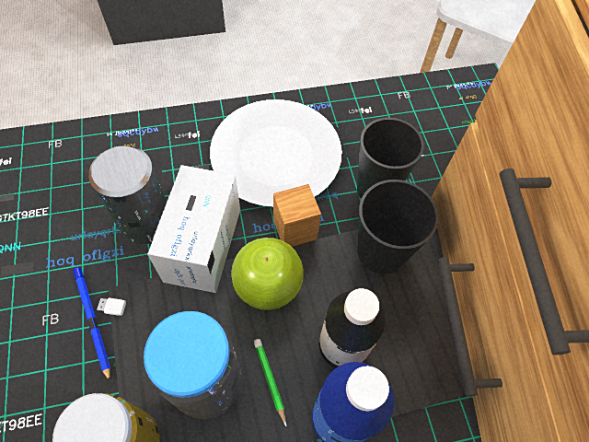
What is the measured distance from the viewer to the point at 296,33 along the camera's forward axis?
1885 mm

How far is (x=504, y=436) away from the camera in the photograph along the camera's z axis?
456 millimetres

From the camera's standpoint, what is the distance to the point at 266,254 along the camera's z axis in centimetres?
52.9

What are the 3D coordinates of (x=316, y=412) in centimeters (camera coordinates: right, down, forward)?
(2.1, 18.2, 46.7)

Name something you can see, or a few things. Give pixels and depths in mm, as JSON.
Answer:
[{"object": "box", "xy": [196, 228], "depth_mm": 532}, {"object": "plug", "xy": [111, 306], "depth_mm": 565}, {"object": "bottle", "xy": [352, 327], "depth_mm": 450}, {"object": "pencil", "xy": [92, 322], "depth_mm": 558}]

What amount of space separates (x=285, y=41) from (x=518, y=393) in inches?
65.76

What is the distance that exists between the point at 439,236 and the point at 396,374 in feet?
0.593

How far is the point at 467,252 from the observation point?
532mm

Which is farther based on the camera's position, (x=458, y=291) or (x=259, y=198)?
(x=259, y=198)

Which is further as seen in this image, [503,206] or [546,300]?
[503,206]

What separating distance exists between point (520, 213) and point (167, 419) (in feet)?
1.314

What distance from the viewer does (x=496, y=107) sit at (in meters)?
0.455

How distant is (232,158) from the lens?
0.671 metres

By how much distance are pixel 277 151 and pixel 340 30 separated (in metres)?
1.386

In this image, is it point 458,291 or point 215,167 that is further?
point 215,167

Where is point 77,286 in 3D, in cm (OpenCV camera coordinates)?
(-25.6, 7.8, 58.1)

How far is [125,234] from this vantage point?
1.948ft

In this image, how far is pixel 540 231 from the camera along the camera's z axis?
386 mm
